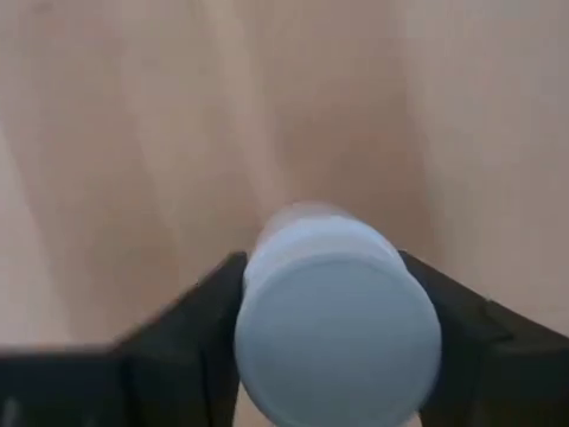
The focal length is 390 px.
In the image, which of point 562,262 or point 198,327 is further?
point 562,262

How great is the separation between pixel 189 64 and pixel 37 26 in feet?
0.19

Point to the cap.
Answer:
(249, 279)

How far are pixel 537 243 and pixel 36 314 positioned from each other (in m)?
0.19

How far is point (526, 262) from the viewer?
5.21 inches

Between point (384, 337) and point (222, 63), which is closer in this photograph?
point (384, 337)

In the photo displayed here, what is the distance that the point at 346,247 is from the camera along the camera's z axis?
6.7 centimetres

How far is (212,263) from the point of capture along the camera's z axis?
0.463 feet

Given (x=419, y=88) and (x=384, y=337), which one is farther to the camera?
(x=419, y=88)

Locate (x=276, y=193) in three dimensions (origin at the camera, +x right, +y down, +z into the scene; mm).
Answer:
(-3, -7, 135)

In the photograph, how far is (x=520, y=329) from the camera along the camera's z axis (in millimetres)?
63

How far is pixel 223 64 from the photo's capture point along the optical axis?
12.9 centimetres

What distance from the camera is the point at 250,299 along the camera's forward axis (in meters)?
0.07

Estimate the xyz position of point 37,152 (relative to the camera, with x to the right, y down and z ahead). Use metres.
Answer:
(-0.093, -0.023, 0.139)

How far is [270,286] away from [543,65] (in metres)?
0.12

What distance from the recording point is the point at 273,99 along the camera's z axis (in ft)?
0.43

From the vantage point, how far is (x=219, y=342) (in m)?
0.07
